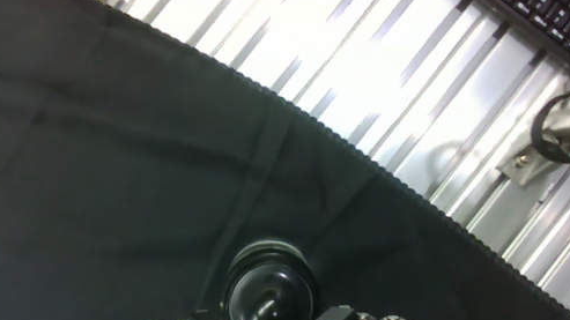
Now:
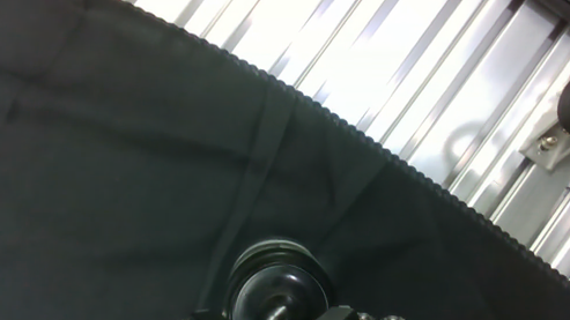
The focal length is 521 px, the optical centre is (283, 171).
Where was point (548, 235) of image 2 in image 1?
[520, 243]
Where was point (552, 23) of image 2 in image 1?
[532, 52]
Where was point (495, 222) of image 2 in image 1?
[471, 230]
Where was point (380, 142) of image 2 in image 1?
[370, 154]
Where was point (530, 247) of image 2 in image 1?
[502, 254]
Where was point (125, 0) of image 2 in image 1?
[144, 21]
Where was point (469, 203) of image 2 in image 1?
[448, 213]
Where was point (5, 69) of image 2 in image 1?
[34, 79]
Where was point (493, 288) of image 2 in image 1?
[466, 290]
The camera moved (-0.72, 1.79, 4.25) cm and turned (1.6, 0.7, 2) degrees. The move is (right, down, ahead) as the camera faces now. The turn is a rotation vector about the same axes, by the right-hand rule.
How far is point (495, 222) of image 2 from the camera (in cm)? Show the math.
Same point in image 1: (471, 230)
Lens distortion: small
Corrected for the turn = (471, 230) rotated by (-1.6, -0.7, -2) degrees = (467, 238)
Disparity in x = 467 - 495 = -28 px
Pixels from centre = 467 - 283 = 184 px
Depth = (focal length * move right - pixels from centre * move ahead) / disparity = (521 * (-0.72) - 184 * 4.25) / (-28) = (-375.12 - 782) / (-28) = -1157.12 / (-28) = 41.3 cm
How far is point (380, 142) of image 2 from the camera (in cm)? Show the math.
Same point in image 1: (370, 154)
Lens distortion: small
Corrected for the turn = (370, 154) rotated by (-1.6, -0.7, -2) degrees = (363, 166)
Disparity in y = 166 - 142 = 24 px
Pixels from centre = 166 - 171 = -5 px
Depth = (focal length * move down - pixels from centre * move ahead) / disparity = (521 * 1.79 - (-5) * 4.25) / 24 = (932.59 - (-21.25)) / 24 = 953.84 / 24 = 39.7 cm
